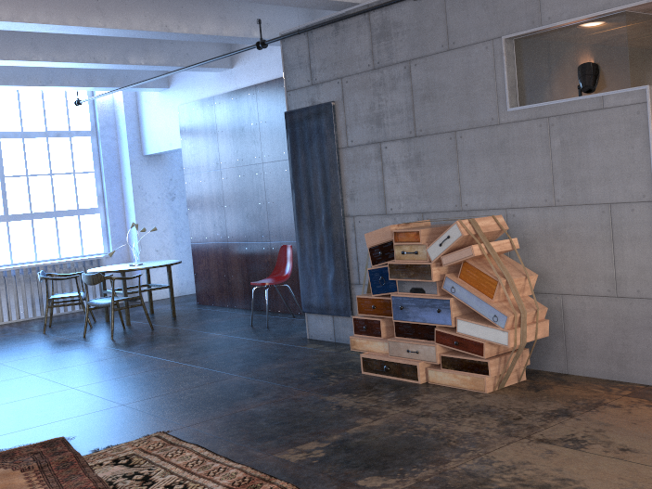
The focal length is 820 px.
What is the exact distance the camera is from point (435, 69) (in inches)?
282

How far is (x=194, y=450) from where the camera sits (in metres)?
5.33

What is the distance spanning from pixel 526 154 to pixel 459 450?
2.66 m

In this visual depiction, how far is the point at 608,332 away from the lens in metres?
6.03

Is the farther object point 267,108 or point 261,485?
point 267,108

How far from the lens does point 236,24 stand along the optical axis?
952 centimetres

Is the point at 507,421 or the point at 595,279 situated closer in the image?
the point at 507,421

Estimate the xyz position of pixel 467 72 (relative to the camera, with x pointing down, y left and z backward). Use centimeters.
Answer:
(-145, -120, -687)

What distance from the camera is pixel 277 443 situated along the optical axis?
538 centimetres

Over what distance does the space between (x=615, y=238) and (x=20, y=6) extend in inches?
234

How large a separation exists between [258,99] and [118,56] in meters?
1.87

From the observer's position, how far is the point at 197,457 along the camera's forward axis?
519 cm

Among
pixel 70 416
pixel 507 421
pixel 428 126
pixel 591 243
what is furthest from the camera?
pixel 428 126

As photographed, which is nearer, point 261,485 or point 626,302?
point 261,485

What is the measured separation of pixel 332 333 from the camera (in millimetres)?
8808

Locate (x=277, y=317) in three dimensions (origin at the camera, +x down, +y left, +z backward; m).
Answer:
(0.97, 0.63, -10.98)

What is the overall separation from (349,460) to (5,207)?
10.3 m

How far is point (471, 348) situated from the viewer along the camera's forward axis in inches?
242

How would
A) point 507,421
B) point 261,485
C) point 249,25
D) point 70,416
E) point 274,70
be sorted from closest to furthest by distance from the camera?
1. point 261,485
2. point 507,421
3. point 70,416
4. point 249,25
5. point 274,70

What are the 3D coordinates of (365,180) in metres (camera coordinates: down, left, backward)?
(-0.63, -0.40, -8.09)

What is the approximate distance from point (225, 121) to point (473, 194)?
5892mm

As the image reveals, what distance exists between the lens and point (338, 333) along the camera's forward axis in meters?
8.73

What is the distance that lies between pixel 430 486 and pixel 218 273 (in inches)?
342
